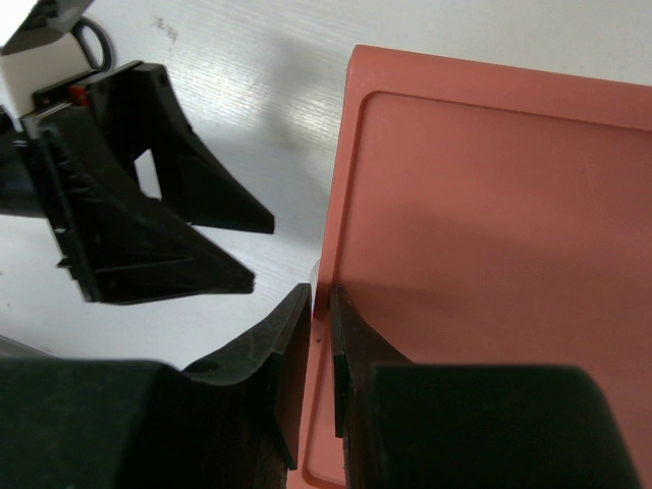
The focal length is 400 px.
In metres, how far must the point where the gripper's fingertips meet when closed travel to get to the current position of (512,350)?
0.076

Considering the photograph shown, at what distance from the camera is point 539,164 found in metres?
0.129

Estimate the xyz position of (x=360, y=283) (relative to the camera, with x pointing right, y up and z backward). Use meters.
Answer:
(0.009, -0.016, -0.148)

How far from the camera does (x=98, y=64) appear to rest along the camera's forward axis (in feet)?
1.190

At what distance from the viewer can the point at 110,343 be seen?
448 mm

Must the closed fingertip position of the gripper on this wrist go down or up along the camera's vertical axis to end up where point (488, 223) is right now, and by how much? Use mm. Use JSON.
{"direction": "up", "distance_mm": 25}

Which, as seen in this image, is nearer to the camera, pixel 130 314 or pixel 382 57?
pixel 382 57

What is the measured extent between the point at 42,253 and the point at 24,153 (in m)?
0.321

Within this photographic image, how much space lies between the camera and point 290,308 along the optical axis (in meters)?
0.116

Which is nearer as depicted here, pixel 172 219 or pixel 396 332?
pixel 396 332

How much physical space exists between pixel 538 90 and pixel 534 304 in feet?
0.243

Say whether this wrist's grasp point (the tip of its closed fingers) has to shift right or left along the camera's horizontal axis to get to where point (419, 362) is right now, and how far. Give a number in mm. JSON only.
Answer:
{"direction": "right", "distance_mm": 38}

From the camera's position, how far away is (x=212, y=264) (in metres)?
0.210

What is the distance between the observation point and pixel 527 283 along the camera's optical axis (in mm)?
143

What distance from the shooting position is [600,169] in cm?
12.9

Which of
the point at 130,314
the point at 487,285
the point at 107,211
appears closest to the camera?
the point at 487,285

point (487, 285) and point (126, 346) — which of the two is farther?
point (126, 346)

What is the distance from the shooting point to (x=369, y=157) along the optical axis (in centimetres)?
13.2

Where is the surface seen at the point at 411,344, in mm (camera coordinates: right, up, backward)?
(29, -40, -153)

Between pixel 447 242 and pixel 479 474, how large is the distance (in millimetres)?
117

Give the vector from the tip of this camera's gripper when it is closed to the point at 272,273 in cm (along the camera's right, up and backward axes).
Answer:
(-5.5, -1.2, -23.9)

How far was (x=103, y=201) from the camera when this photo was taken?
18.5 centimetres

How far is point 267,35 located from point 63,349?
418 mm

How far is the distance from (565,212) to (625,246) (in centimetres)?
2.5

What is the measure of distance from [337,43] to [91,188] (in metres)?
0.228

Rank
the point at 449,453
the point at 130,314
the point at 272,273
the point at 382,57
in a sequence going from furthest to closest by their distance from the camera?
1. the point at 130,314
2. the point at 272,273
3. the point at 382,57
4. the point at 449,453

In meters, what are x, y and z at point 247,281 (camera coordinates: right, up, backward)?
(-0.048, -0.022, -0.217)
